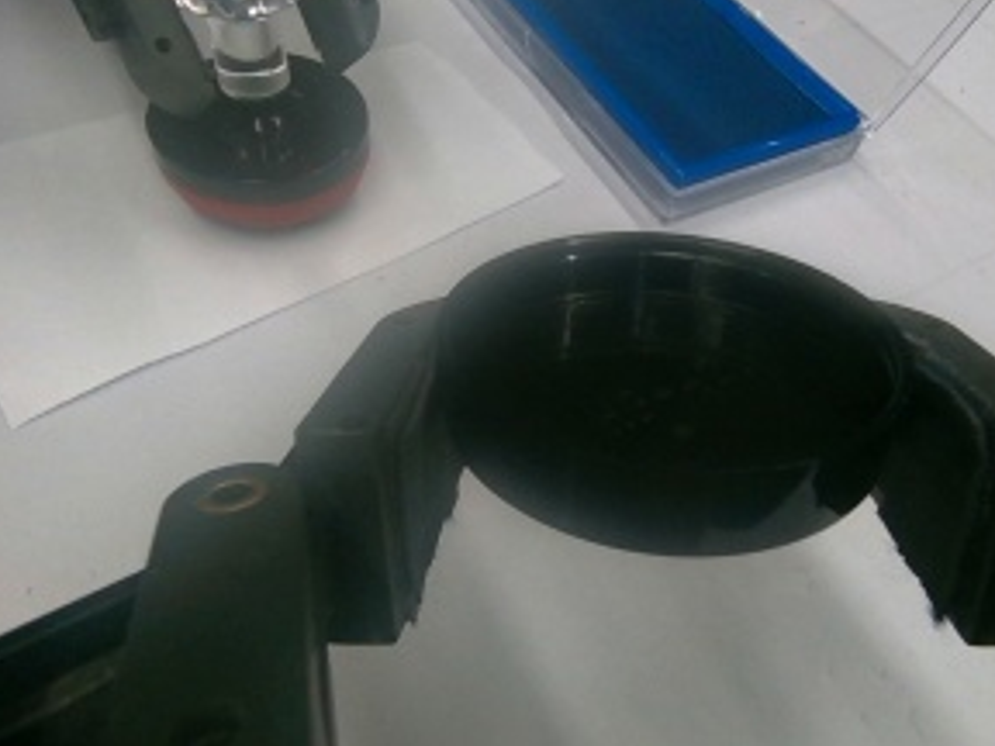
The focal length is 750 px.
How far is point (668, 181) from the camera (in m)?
0.218
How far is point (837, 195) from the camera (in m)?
0.252
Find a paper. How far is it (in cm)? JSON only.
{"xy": [95, 278], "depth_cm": 17.8}
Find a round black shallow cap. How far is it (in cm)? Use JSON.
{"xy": [264, 157], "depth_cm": 17.2}
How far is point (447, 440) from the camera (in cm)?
8.8
